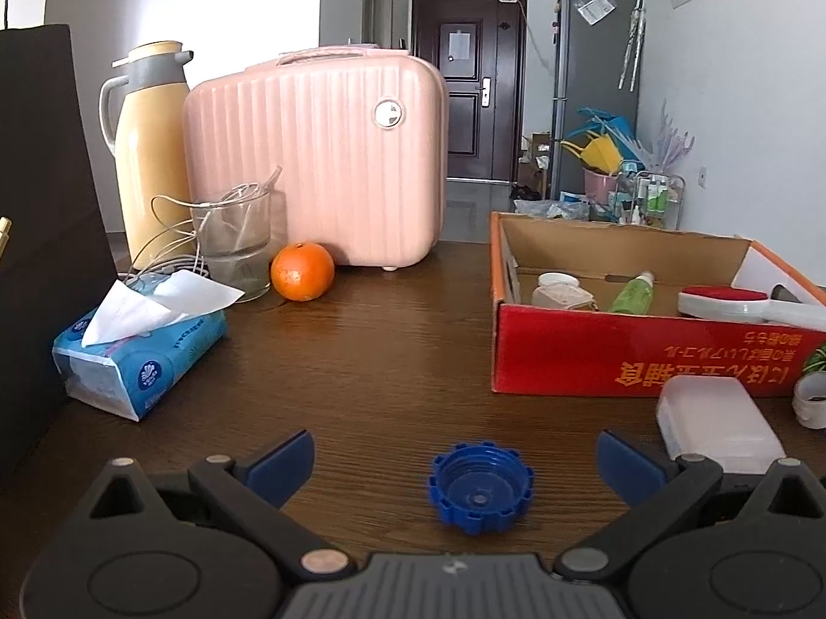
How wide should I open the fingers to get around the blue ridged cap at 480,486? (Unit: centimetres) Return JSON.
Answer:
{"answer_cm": 5.2}
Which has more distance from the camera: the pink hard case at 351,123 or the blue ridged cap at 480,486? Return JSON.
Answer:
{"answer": "pink hard case"}
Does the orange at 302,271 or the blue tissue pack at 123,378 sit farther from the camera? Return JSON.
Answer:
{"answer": "orange"}
